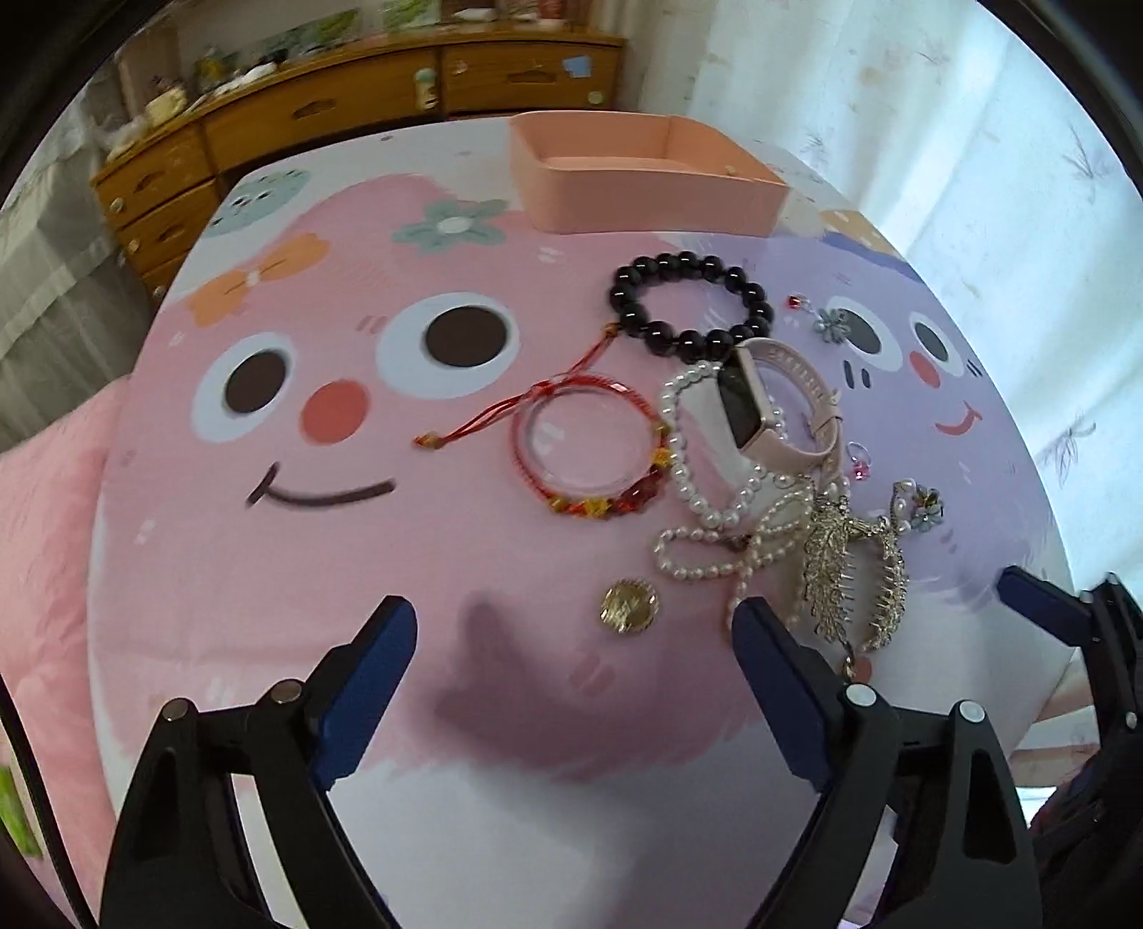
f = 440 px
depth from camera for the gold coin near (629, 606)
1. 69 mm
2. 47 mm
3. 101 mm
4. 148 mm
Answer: 4.
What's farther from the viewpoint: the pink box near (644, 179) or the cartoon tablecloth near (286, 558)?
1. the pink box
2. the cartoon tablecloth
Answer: 1.
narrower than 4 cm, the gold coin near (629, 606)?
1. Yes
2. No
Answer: 1.
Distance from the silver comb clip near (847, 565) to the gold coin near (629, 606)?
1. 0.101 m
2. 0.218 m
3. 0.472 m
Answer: 1.
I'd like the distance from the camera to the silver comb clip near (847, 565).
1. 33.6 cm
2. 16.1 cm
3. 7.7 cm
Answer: 2.
